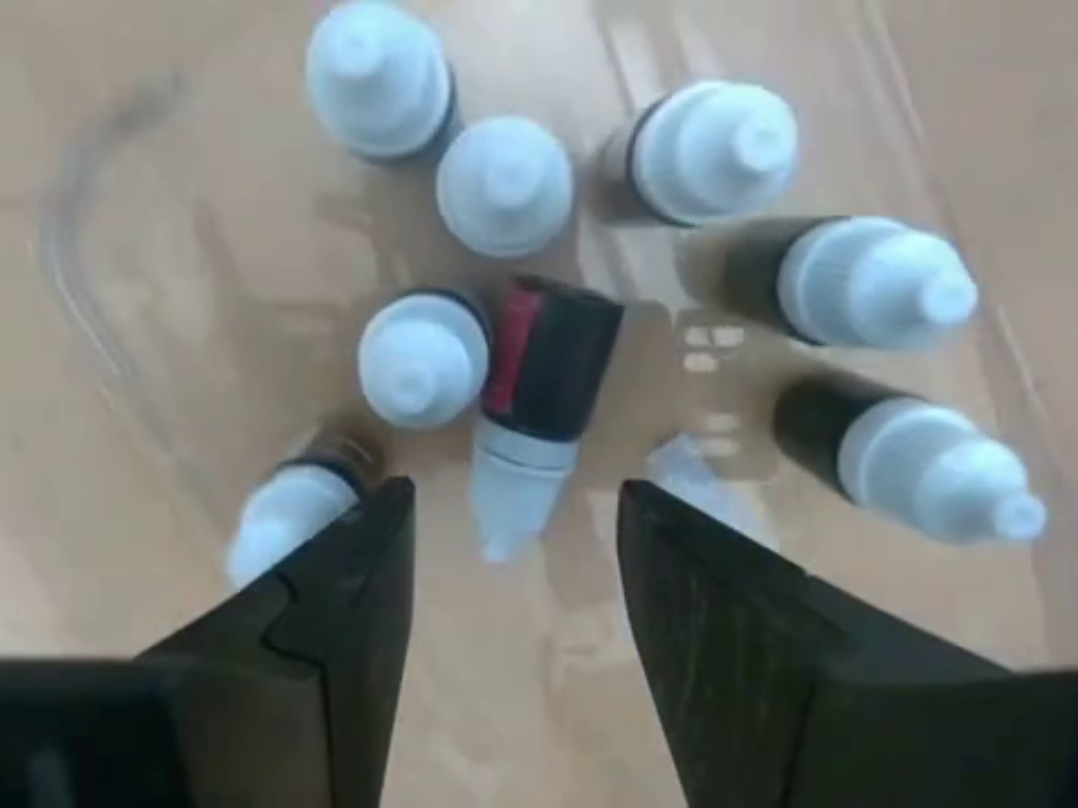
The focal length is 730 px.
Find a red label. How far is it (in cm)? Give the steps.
Location: (524, 301)
Endpoints: (492, 411), (527, 290)
Size in pixels = sqrt((527 - 492)^2 + (411 - 290)^2) = 126 px
Physical size: about 1.9 cm
Distance from the camera = focal length * physical size / size in pixels = 730 * 1.9 / 126 = 11.0 cm
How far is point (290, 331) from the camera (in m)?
0.135
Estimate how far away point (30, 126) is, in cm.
12.9
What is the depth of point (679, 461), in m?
0.137
